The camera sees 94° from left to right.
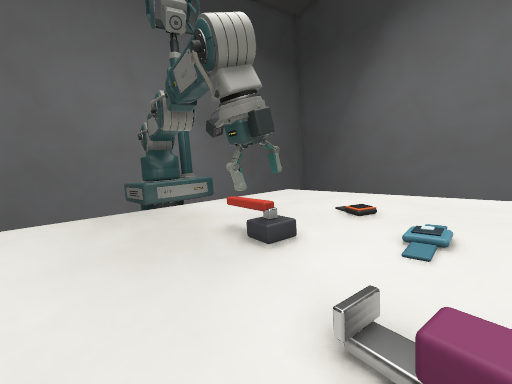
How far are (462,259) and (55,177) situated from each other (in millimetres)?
2170

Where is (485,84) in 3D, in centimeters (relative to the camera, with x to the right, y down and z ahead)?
(151.7, -71.1, 157.5)

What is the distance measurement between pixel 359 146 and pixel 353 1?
4.430 feet

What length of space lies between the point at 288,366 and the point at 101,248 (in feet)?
1.218

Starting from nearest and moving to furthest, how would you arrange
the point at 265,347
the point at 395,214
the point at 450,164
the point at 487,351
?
the point at 487,351
the point at 265,347
the point at 395,214
the point at 450,164

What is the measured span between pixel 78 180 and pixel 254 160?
5.148ft

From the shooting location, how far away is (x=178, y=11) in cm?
98.2

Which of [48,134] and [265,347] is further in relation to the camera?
[48,134]

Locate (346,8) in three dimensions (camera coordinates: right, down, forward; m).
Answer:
(0.876, -1.776, 2.305)

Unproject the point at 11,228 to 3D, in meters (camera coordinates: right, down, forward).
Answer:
(-1.604, 0.239, 1.563)

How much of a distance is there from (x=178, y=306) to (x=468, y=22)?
2.400m

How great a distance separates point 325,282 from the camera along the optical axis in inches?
8.95

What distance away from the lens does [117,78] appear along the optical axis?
1856mm

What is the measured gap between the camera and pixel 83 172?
1764 millimetres

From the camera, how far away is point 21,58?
5.093 feet

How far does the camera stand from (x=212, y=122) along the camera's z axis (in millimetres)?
414

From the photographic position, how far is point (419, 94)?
1890 mm

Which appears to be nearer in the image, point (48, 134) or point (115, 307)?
point (115, 307)

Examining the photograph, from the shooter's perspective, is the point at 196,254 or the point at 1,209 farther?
the point at 1,209

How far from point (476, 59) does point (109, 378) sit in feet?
7.735

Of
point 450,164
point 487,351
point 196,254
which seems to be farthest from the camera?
point 450,164

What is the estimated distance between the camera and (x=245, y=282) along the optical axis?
9.40 inches

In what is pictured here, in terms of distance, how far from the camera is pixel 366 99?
7.374ft
